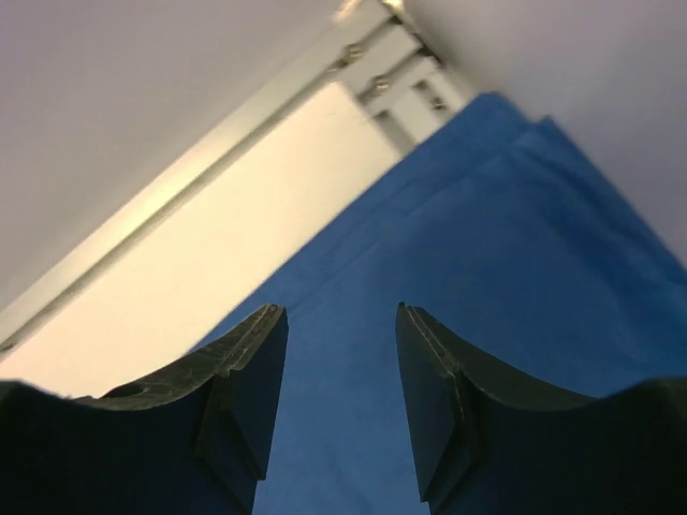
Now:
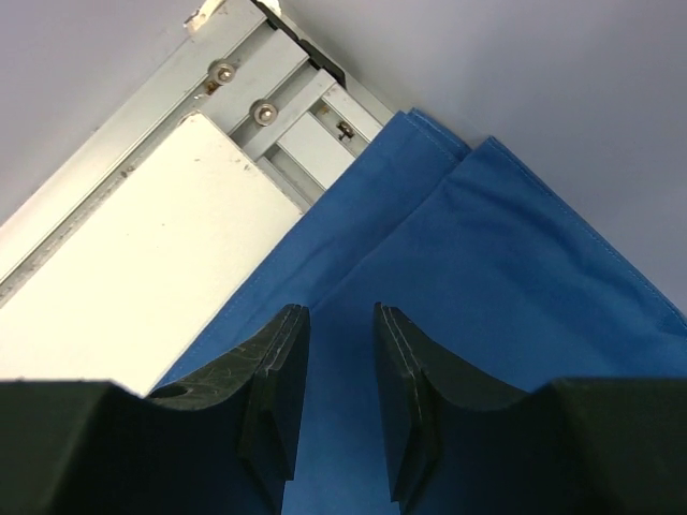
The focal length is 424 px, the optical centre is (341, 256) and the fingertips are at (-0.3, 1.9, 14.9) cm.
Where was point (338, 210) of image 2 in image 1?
[422, 162]
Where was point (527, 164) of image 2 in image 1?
[575, 139]
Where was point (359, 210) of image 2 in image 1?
[438, 163]
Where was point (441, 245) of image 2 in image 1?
[499, 192]
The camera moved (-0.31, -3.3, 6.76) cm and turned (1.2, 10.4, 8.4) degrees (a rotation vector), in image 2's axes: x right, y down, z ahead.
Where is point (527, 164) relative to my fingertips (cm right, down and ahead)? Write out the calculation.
Match in image 1: (575, 139)
Lens distortion: small
Corrected for the turn = (575, 139) rotated by (-1.2, -10.4, -8.4) degrees = (465, 132)
Shift in x = 465 − 527 = -62 px
Pixels from centre = 465 − 341 = 124 px
Depth = (focal length × move right − pixels from centre × move ahead) ÷ shift = (424 × (-0.31) − 124 × 6.76) ÷ (-62) = (-131.44 − 838.24) ÷ (-62) = -969.68 ÷ (-62) = 15.6 cm
Right of the camera = (x − centre x) × depth ÷ focal length = (527 − 341) × 15.6 ÷ 424 = 6.8 cm
Down from the camera = (y − centre y) × depth ÷ focal length = (164 − 256) × 15.6 ÷ 424 = -3.4 cm
Offset = (right, down, depth) − fingertips = (6.8, -3.4, 15.6) − (-0.3, 1.9, 14.9) = (7.1, -5.3, 0.7) cm
Would closing now pinch that exact spot? no
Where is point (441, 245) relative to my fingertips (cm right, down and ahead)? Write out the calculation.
Match in image 1: (499, 192)
Lens distortion: small
Corrected for the turn = (499, 192) rotated by (-1.2, -10.4, -8.4) degrees = (406, 188)
Shift in y = 188 − 245 = -57 px
Pixels from centre = 188 − 256 = -68 px
Depth = (focal length × move down − pixels from centre × move ahead) ÷ shift = (424 × (-3.3) − (-68) × 6.76) ÷ (-57) = (-1399.2 − (-459.68)) ÷ (-57) = -939.52 ÷ (-57) = 16.5 cm
Right of the camera = (x − centre x) × depth ÷ focal length = (441 − 341) × 16.5 ÷ 424 = 3.9 cm
Down from the camera = (y − centre y) × depth ÷ focal length = (245 − 256) × 16.5 ÷ 424 = -0.4 cm
Offset = (right, down, depth) − fingertips = (3.9, -0.4, 16.5) − (-0.3, 1.9, 14.9) = (4.2, -2.3, 1.6) cm
Would closing now pinch that exact spot? no
